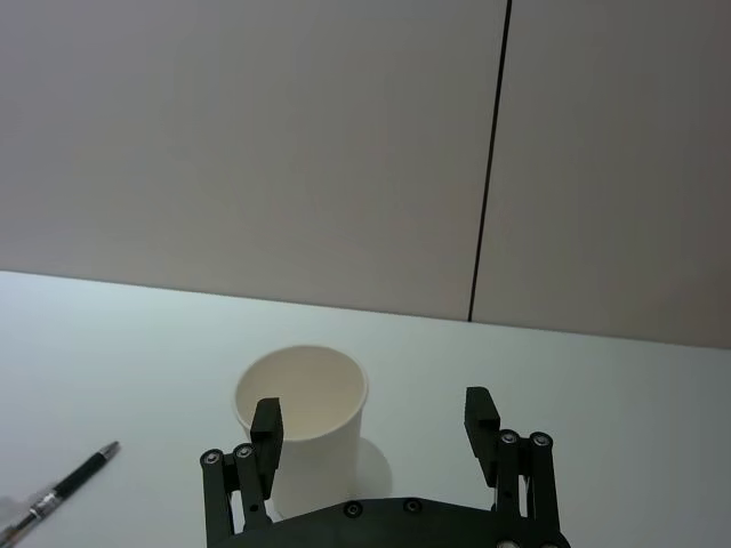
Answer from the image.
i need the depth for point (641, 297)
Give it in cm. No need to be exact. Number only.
48
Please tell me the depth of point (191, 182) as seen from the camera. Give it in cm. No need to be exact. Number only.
53
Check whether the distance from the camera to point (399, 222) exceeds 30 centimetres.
Yep
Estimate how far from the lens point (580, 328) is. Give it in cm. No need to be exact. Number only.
52
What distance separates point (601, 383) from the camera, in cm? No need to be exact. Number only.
46
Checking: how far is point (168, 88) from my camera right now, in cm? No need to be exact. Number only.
48
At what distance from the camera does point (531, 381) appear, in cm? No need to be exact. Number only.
46
